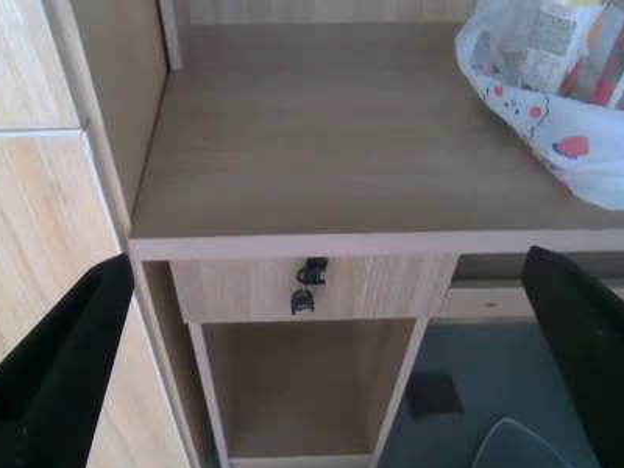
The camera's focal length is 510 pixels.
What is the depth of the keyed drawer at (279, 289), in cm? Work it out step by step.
True span ≈ 28.8 cm
Opposite edges: (179, 292), (447, 286)
Span in pixels = √((447 − 179)² + (292 − 286)²) = 268 px
Distance from the camera = focal length × true span ÷ span in pixels = 510 × 28.8 ÷ 268 = 54.8 cm
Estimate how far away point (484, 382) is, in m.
1.135
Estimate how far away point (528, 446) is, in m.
1.048
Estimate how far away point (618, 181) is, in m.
0.473
